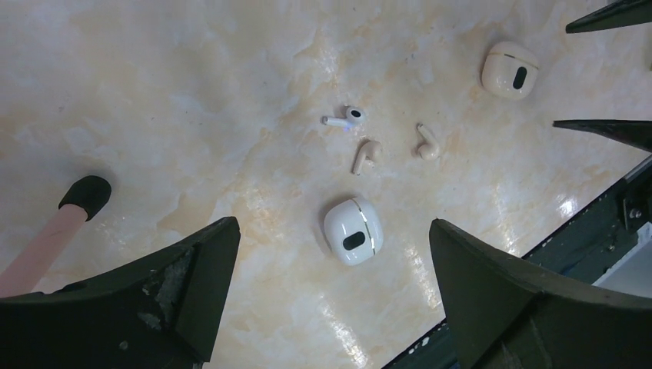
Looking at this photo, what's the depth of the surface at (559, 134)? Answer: 35.7cm.
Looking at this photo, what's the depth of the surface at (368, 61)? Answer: 25.5cm.
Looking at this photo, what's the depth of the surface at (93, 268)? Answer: 21.8cm.
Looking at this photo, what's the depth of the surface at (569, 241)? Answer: 40.7cm.
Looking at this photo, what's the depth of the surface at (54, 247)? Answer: 16.5cm.
